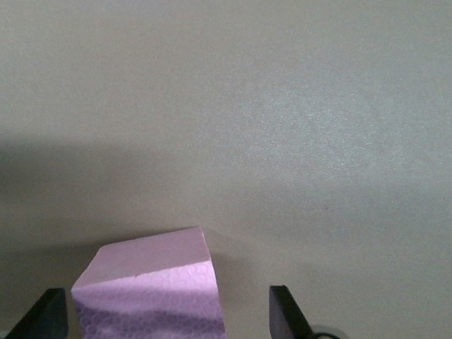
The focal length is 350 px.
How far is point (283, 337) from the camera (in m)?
0.127
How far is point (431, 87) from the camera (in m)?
0.212
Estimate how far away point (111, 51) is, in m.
0.200
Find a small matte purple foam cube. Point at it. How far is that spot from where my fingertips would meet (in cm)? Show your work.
Where the fingertips would meet: pixel (168, 292), depth ≈ 16.4 cm
Small matte purple foam cube: pixel (147, 298), depth ≈ 14.5 cm
Ahead = object depth - fingertip depth = 14.5 - 16.4 = -1.9 cm
Right of the fingertips ≈ -0.8 cm
Down from the fingertips ≈ -0.4 cm
Straight-line distance = √(ahead² + right² + down²) = √((-1.9)² + (-0.8)² + (-0.4)²) = 2.1 cm
